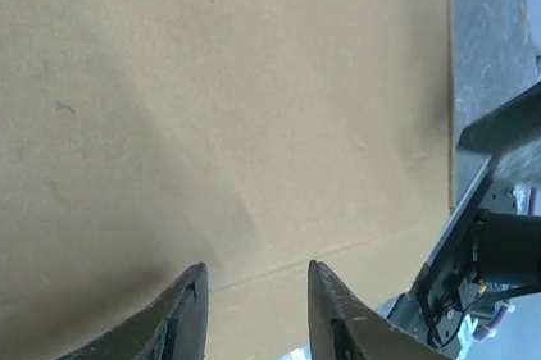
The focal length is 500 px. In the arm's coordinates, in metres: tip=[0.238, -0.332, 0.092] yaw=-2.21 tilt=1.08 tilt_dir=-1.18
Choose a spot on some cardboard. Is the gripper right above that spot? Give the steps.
Cardboard: pixel (131, 94)
Where the gripper would land: (210, 270)
Gap right in the picture ≈ -0.031 m
Gap up in the picture ≈ 0.053 m
Picture right, in the arm's axes = (cos(yaw), sin(yaw)) = (cos(-2.21), sin(-2.21)) = (-0.597, -0.803)
Picture up, in the arm's axes = (-sin(yaw), cos(yaw)) = (0.803, -0.597)
Move = gap right × picture right + gap up × picture up = -0.031 × (-0.597, -0.803) + 0.053 × (0.803, -0.597) = (0.061, -0.007) m
Goal = tip + move = (0.238, -0.332) + (0.061, -0.007) = (0.299, -0.339) m
Length of the move = √(0.061² + (-0.007)²) = 0.061 m
Lined up (within 0.02 m)? 0.061 ≥ 0.02, so no
